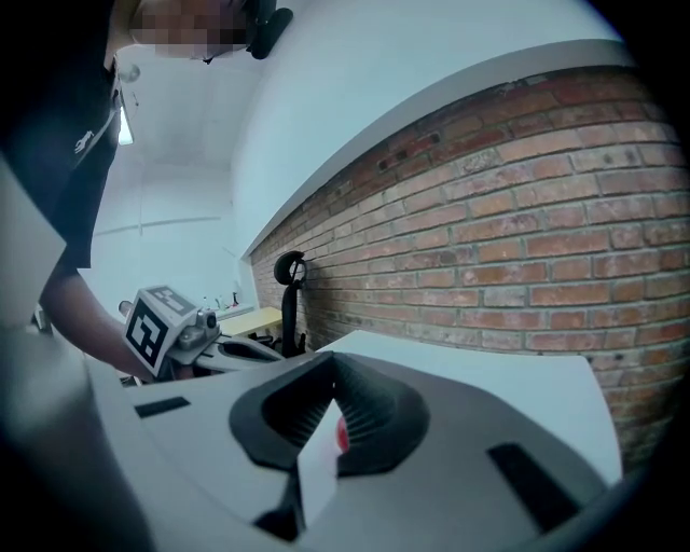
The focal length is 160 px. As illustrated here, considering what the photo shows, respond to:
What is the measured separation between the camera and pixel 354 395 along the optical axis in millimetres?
82

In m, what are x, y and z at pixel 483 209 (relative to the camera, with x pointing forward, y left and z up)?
(0.306, -0.343, 0.156)

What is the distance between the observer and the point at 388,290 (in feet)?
1.822

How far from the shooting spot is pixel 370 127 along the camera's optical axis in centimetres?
35.5

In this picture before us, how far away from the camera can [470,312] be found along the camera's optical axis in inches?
14.31

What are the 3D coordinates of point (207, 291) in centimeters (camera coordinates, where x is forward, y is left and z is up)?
(176.3, 173.2, -22.7)

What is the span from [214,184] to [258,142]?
1549 mm

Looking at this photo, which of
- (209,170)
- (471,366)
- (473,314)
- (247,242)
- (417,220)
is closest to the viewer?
(471,366)

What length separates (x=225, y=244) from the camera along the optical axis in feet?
6.449

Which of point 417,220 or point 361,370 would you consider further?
point 417,220

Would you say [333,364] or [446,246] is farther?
[446,246]

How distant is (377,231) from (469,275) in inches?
12.57

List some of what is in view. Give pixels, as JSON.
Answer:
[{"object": "apple", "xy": [341, 436]}]

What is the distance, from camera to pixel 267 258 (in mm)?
1458

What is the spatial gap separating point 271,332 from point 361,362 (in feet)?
6.167

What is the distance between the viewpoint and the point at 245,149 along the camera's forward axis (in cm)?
127.8

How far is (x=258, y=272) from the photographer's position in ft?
5.952

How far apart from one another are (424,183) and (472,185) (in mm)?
134
